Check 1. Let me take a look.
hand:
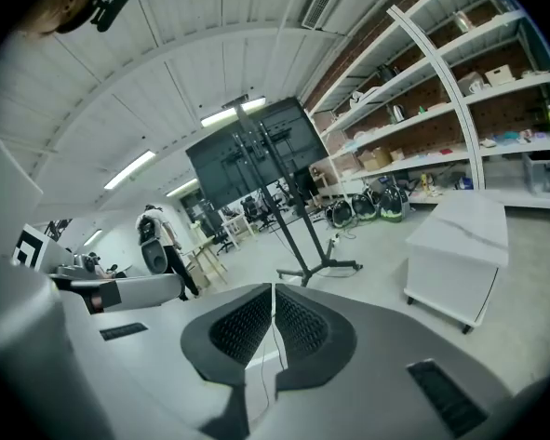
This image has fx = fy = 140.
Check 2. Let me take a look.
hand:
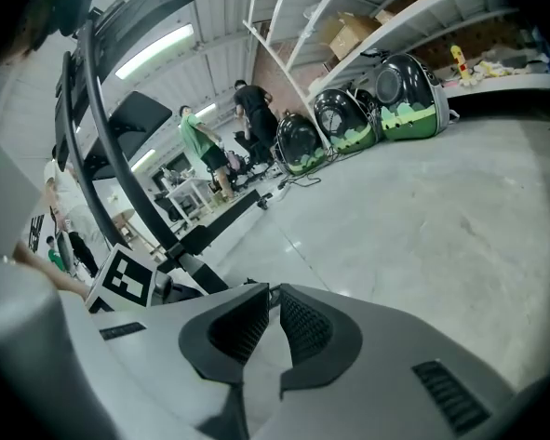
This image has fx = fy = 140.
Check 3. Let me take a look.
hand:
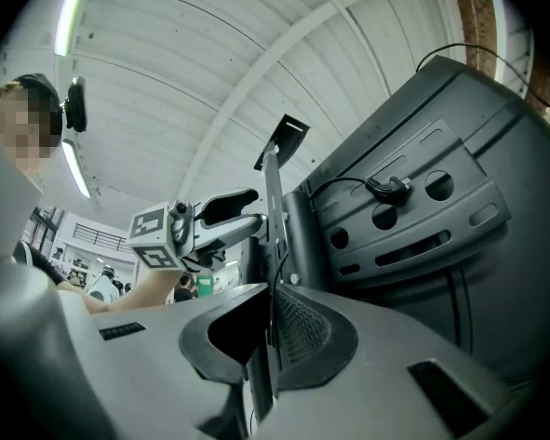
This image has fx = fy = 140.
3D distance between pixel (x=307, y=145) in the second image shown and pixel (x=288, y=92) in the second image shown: 2.4 m
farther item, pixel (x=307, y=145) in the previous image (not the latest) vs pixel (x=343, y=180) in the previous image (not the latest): pixel (x=307, y=145) in the previous image (not the latest)
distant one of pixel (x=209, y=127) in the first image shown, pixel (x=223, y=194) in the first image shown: pixel (x=209, y=127) in the first image shown
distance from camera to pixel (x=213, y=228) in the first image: 4.0 m
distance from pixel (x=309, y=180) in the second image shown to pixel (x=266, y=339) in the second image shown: 0.7 m
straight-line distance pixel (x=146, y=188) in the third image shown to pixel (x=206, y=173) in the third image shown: 1.1 m
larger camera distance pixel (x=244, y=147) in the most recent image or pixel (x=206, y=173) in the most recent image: pixel (x=206, y=173) in the most recent image
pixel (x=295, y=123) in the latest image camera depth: 0.4 m
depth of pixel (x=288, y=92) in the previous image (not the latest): 2.2 m
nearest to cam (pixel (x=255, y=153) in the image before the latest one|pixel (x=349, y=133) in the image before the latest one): pixel (x=349, y=133) in the image before the latest one
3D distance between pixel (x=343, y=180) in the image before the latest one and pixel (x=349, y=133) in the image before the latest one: 0.4 m
